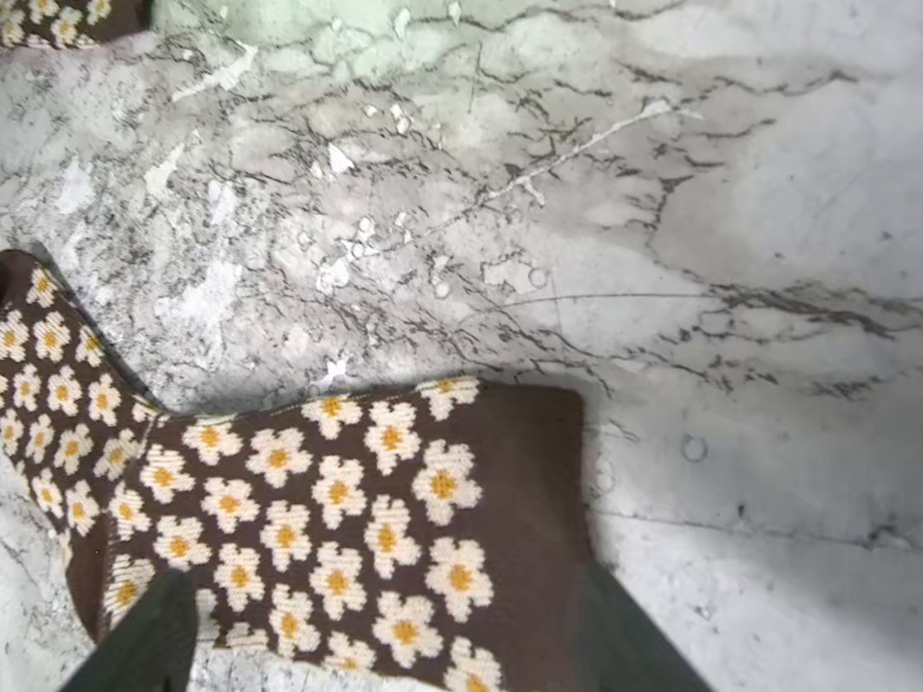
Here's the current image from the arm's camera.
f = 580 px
Question: What left-right shift would put the TCP in line with the flowered sock at (372, 527)? Use centimetres.
Answer: Left 0.4 cm.

Question: How far ahead of your fingertips is the flowered sock at (372, 527), counting only the way the gripper faces? Use centimetres.
Answer: 6.3 cm.

